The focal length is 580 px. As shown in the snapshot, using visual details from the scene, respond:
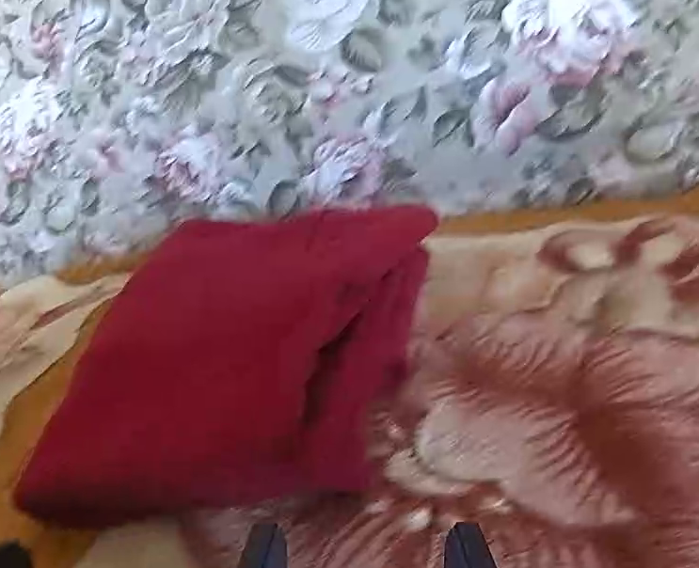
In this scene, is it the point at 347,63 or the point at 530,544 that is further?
the point at 347,63

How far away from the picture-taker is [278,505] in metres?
0.24

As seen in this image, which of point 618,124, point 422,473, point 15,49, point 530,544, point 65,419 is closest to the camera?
point 530,544

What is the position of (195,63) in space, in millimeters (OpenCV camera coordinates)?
(-153, -228, 546)

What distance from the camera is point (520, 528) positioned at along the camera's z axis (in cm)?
19.9

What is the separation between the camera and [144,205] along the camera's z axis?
0.57m

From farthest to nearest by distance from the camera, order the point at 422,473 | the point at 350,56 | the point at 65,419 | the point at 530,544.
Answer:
the point at 350,56 > the point at 65,419 > the point at 422,473 > the point at 530,544

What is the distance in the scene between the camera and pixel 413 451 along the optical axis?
0.816 feet

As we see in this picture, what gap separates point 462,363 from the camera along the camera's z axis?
297 mm

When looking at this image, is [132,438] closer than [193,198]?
Yes

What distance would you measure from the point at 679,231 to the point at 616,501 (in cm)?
25.3

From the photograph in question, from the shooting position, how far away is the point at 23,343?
1.512 feet

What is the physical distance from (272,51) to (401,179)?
17.8cm

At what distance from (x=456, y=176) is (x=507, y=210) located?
2.08 inches

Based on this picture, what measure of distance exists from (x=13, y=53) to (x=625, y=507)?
76.3 centimetres

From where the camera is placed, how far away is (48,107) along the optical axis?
1.973ft

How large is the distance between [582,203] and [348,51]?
0.25m

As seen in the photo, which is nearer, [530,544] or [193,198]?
[530,544]

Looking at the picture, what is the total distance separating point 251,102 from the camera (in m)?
0.53

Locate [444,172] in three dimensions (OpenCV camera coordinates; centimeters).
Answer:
(8.2, -9.9, 49.9)

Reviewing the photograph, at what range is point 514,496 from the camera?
0.21 m

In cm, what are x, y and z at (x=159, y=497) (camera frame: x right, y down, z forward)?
(-8.6, 9.4, 23.9)

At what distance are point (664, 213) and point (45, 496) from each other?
46.5 centimetres
